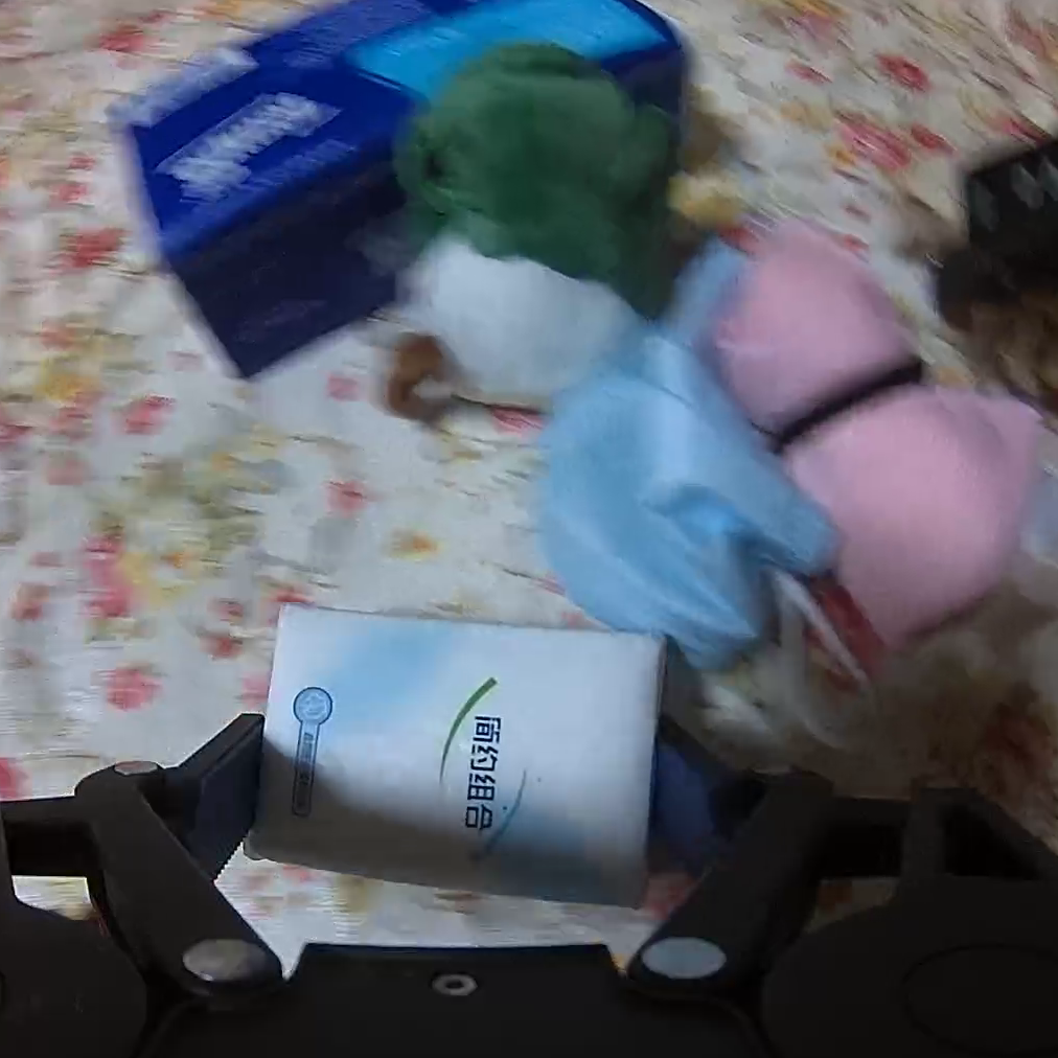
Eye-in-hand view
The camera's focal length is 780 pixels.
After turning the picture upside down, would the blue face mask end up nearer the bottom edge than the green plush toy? no
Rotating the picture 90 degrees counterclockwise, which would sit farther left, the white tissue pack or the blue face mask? the blue face mask
